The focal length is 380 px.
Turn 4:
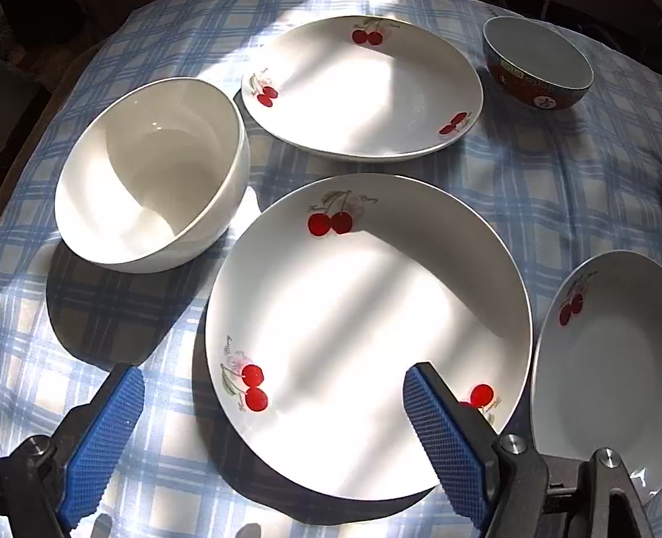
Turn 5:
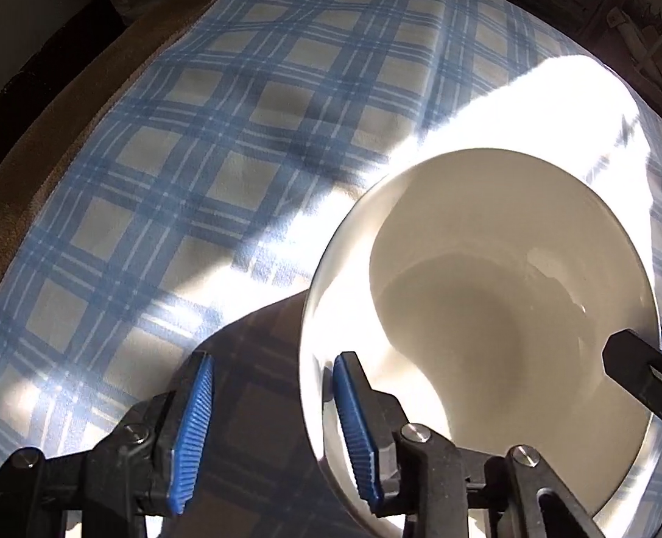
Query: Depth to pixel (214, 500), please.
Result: Seen from the camera, pixel (214, 500) lies at a depth of 127 millimeters.
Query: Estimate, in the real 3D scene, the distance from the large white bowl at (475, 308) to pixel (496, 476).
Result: Measured in 3D, the distance from the large white bowl at (475, 308) to pixel (496, 476) is 95 millimeters.
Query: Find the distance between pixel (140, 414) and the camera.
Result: The depth of pixel (140, 414) is 78 millimeters.
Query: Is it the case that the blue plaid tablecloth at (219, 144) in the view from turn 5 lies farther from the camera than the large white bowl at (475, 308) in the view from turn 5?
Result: Yes.
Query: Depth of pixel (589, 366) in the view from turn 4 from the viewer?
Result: Pixel (589, 366) in the view from turn 4 sits 213 millimeters from the camera.
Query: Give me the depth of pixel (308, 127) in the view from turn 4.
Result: Along the camera's viewing axis, pixel (308, 127) in the view from turn 4 is 275 millimeters out.
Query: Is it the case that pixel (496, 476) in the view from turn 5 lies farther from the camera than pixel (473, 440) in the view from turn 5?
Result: No.
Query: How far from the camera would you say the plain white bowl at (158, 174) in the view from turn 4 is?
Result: The estimated depth of the plain white bowl at (158, 174) in the view from turn 4 from the camera is 260 millimeters.
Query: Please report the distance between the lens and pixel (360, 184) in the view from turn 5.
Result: From the lens, pixel (360, 184) in the view from turn 5 is about 174 millimeters away.
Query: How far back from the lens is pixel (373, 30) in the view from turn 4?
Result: The image puts pixel (373, 30) in the view from turn 4 at a depth of 302 millimeters.
